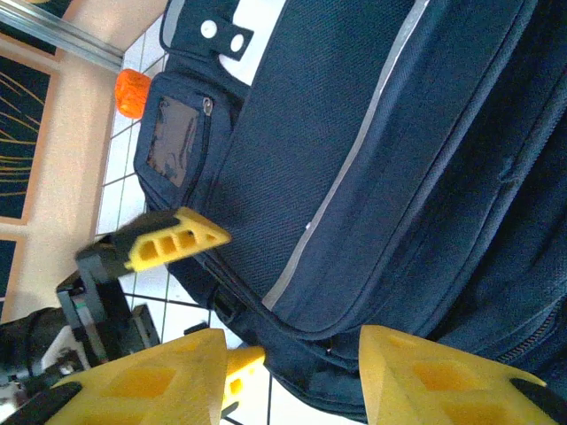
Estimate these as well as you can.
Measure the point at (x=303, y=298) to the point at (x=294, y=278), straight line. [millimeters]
13 millimeters.

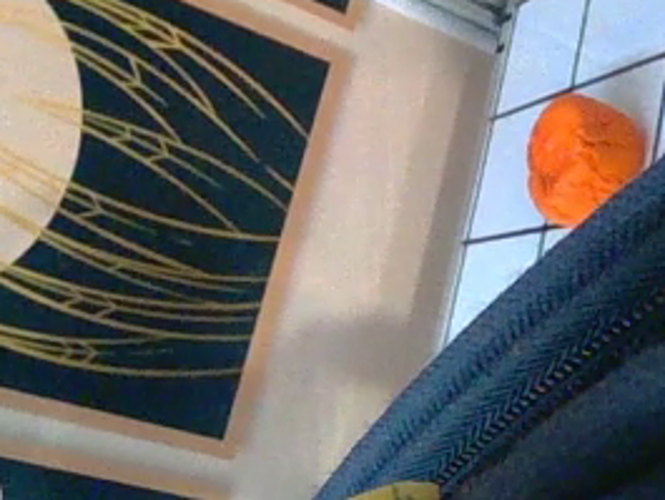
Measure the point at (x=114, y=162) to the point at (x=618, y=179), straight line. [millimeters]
368 millimeters.

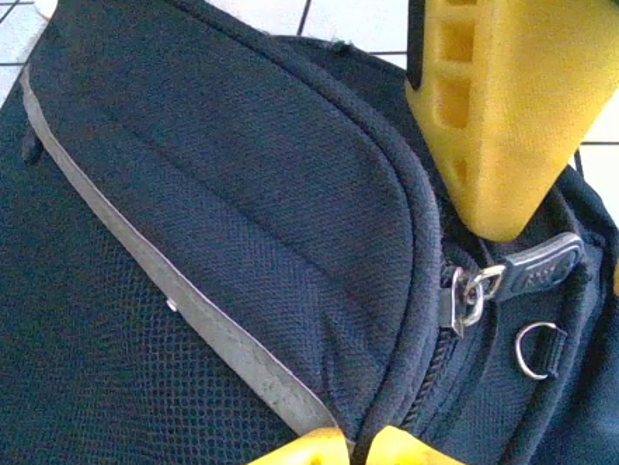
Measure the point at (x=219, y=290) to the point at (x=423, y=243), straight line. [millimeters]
44 millimeters.

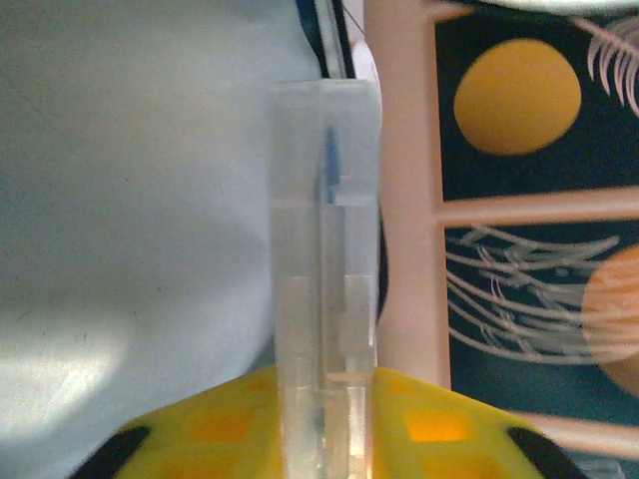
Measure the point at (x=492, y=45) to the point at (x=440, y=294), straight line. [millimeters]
420 millimeters.

